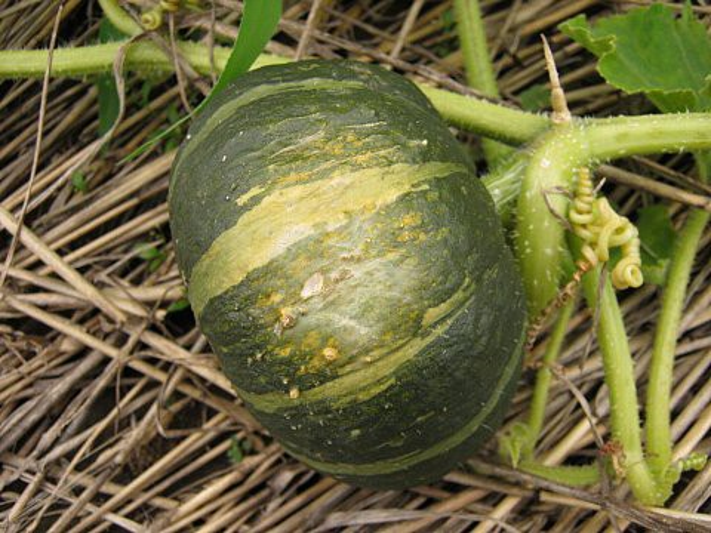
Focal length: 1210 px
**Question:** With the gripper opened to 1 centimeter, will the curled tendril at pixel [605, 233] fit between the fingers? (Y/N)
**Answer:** N

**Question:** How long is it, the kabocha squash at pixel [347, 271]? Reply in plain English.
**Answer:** That's around 16.8 centimeters.

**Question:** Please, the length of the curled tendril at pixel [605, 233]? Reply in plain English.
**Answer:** Probably 5.1 centimeters.

